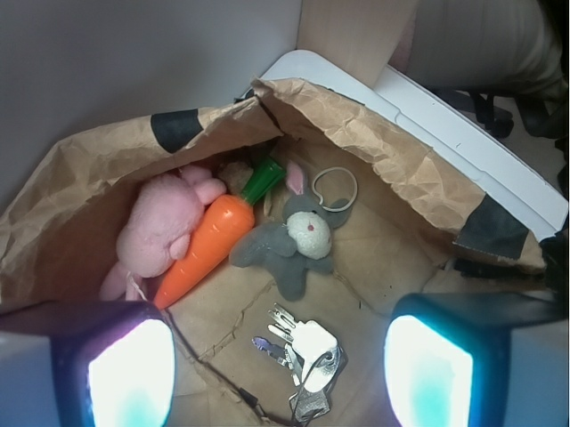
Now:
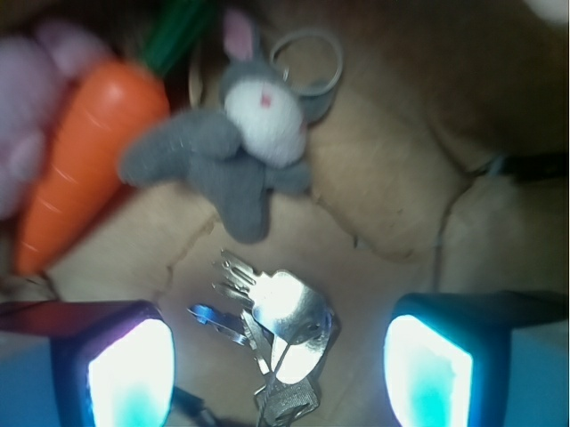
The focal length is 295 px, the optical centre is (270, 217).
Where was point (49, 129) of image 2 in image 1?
[192, 232]
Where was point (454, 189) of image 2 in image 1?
[427, 275]
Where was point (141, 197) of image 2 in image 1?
[227, 266]
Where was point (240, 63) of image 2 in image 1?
[296, 195]
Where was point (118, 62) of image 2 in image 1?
[229, 195]
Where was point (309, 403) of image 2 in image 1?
[323, 408]
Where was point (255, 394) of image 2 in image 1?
[289, 399]
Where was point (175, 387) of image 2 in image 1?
[241, 388]
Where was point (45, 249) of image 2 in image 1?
[173, 295]
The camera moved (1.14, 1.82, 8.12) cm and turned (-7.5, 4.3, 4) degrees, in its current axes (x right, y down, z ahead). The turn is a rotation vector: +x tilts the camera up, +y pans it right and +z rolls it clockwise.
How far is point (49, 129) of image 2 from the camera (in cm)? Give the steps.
In image 1: (192, 232)
Lens distortion: too large to triangulate
Estimated depth ≈ 8.9 cm
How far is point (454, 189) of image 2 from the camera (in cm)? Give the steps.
In image 1: (427, 275)
Lens distortion: small
Corrected for the turn = (427, 275) rotated by (7.5, -4.3, -4) degrees = (400, 225)
Disparity in x = 400 − 454 = -54 px
Pixels from centre = 400 − 270 = 130 px
Depth = (focal length × move right − pixels from centre × move ahead) ÷ disparity = (295 × 1.14 − 130 × 8.12) ÷ (-54) = (336.3 − 1055.6) ÷ (-54) = -719.3 ÷ (-54) = 13.3 cm
